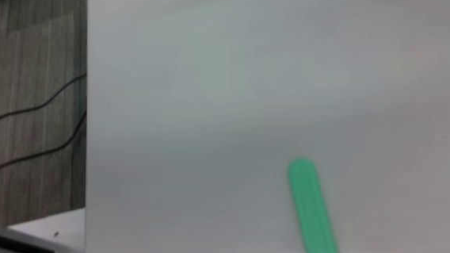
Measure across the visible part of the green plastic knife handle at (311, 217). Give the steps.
Real size ≈ 1.5 cm
Edges: (299, 221), (327, 214)
Size in pixels = sqrt((327 - 299)^2 + (221 - 214)^2) = 29 px
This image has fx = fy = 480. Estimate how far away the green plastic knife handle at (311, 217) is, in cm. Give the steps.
Distance from the camera = focal length * real size / size in pixels = 480 * 1.5 / 29 = 24.8 cm
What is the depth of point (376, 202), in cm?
25.0
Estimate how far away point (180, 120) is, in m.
0.309
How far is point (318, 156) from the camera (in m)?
0.270
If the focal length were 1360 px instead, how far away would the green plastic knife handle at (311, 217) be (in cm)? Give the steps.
Distance from the camera = focal length * real size / size in pixels = 1360 * 1.5 / 29 = 70.3 cm
